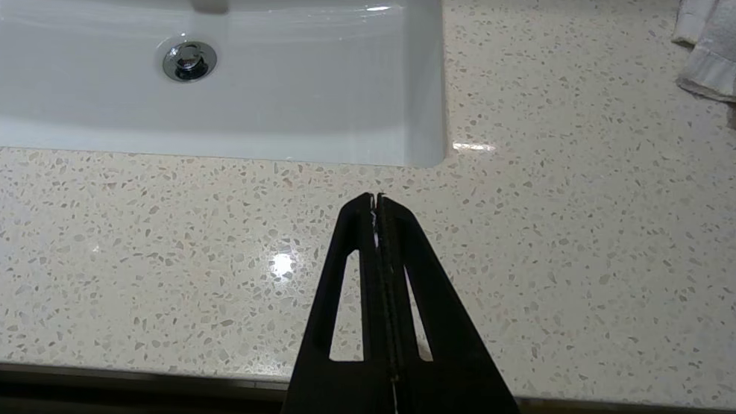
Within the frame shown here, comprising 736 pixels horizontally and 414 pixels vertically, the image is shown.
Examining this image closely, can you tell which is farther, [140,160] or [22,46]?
[22,46]

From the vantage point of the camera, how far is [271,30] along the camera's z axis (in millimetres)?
498

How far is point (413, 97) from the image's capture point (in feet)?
1.234

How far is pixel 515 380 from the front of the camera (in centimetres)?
20.1

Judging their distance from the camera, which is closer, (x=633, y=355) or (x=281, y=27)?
(x=633, y=355)

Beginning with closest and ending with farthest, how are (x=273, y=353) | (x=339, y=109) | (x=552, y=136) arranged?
(x=273, y=353) → (x=552, y=136) → (x=339, y=109)

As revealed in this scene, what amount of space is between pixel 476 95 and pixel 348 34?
0.779 ft

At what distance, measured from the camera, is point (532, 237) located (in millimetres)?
237

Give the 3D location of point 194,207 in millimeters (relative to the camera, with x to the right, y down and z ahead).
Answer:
(-93, 0, 252)

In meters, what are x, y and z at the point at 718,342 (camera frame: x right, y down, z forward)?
(0.152, 0.059, 0.213)

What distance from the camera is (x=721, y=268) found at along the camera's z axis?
0.232 m

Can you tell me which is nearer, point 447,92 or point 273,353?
point 273,353

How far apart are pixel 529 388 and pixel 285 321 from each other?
10.8cm

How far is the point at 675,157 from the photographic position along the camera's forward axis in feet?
0.870

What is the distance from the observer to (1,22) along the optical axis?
1.611ft

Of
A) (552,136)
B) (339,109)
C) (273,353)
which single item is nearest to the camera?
(273,353)

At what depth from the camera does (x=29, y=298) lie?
22.5cm

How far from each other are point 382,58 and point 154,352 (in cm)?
33.8

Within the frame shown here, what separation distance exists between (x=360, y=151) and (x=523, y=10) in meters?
0.157

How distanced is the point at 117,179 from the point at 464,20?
238mm

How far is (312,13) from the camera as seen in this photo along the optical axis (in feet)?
1.630

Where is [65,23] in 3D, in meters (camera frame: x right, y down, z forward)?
(-0.324, -0.196, 0.501)

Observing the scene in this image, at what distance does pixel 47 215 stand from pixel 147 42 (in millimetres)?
305
